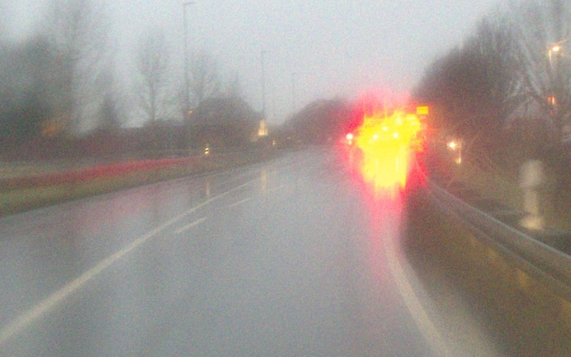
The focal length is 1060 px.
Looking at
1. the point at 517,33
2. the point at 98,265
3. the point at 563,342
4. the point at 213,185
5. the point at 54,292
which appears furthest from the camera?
the point at 213,185

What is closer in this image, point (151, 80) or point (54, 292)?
point (54, 292)

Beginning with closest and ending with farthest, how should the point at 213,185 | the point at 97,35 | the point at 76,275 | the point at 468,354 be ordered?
the point at 468,354
the point at 76,275
the point at 97,35
the point at 213,185

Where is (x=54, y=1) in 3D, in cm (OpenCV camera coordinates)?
(-911, -663, 4159)

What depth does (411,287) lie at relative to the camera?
418 inches

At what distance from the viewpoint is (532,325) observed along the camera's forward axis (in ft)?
29.2

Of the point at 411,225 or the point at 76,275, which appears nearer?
the point at 76,275

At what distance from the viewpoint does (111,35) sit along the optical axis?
4123 cm

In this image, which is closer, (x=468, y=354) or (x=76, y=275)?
(x=468, y=354)

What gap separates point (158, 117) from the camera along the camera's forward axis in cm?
5589

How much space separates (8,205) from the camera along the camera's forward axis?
2483 cm

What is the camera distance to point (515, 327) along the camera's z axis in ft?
29.0

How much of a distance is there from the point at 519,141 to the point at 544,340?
149 cm

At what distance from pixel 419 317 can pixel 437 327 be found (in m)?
0.62

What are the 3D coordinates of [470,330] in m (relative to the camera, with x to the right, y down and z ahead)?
(1.46, 1.15, 8.48)

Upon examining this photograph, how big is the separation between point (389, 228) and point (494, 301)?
704 cm

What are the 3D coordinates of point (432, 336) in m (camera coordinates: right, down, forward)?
(1.14, 1.16, 8.26)

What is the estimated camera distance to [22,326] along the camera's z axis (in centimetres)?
861

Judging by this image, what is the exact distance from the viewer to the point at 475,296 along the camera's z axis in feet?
33.8

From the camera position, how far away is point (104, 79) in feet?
137

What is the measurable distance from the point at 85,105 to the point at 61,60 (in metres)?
1.96

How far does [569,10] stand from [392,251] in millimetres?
11906

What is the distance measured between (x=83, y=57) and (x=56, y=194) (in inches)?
526
